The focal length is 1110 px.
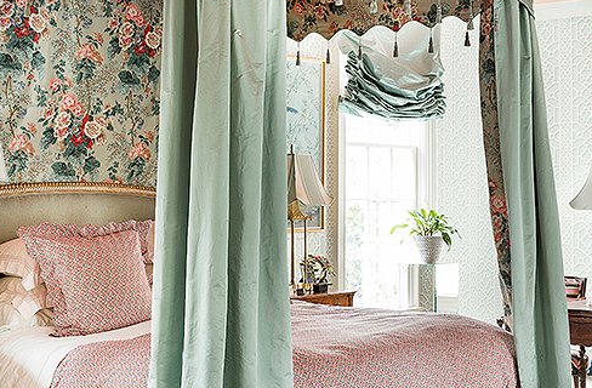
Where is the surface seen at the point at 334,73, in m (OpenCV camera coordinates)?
(0.25, -0.81, 7.45)

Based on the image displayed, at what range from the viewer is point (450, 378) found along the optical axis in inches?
177

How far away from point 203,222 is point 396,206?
4.61 metres

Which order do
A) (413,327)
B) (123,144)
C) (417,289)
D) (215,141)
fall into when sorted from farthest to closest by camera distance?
1. (417,289)
2. (123,144)
3. (413,327)
4. (215,141)

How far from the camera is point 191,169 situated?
3.66 metres

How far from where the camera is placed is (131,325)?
4.87 m

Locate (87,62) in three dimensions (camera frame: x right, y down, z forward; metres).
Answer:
(-1.03, -0.65, 5.51)

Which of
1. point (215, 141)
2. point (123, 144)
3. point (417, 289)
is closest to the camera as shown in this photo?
point (215, 141)

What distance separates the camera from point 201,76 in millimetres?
3618

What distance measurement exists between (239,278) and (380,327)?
127cm

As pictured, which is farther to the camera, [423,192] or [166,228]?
[423,192]

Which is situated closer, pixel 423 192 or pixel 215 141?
pixel 215 141

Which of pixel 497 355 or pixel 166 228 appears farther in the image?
pixel 497 355

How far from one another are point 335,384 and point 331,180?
342cm

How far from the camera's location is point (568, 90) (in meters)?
8.28

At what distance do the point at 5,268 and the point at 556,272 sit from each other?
7.96 ft

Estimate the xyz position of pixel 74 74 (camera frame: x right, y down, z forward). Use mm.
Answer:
(-1089, -587, 5445)

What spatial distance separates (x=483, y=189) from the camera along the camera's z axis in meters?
8.37

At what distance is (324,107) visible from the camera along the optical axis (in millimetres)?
7311

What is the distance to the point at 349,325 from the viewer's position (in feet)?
15.9

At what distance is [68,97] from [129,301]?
3.71 feet

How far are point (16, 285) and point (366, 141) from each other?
11.6ft

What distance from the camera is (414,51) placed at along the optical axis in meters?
7.78
